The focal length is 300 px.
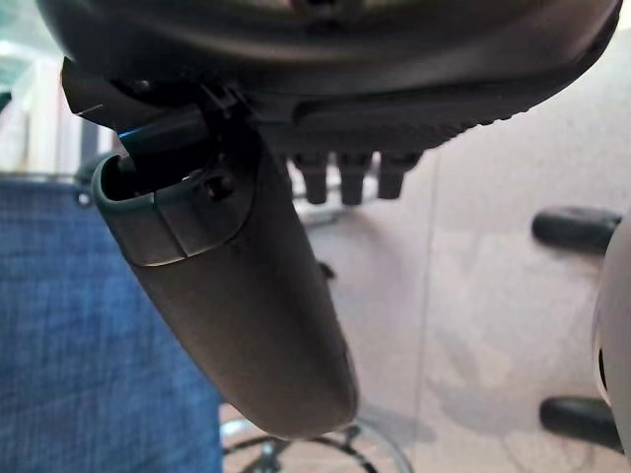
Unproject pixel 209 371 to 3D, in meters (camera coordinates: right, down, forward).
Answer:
(-0.029, 0.035, 0.082)

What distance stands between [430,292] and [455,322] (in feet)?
0.25

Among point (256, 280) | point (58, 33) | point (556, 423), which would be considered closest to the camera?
point (58, 33)

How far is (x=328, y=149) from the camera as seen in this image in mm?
76

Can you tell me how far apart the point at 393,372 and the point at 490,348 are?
0.687 feet

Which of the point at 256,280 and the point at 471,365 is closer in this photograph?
the point at 256,280

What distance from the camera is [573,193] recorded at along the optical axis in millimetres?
524

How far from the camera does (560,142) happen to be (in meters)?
0.51

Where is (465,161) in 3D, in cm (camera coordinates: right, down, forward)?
(27.4, -15.5, 54.0)

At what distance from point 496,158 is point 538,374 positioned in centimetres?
40.9

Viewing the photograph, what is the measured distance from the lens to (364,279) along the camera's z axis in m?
0.69

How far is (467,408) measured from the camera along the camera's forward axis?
615mm

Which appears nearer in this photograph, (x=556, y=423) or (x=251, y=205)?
(x=251, y=205)

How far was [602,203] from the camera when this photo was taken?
0.51 m

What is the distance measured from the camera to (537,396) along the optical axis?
557mm

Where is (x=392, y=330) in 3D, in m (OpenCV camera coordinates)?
(0.178, 0.192, 0.678)

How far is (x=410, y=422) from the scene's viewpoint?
2.194ft

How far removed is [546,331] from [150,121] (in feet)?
2.28

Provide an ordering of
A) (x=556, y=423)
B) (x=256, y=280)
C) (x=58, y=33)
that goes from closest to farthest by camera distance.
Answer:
(x=58, y=33) → (x=256, y=280) → (x=556, y=423)

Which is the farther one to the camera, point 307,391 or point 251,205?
point 307,391

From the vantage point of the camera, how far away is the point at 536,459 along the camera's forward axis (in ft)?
1.84

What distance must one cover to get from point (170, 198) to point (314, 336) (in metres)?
0.05

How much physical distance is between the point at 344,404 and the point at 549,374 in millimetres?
628
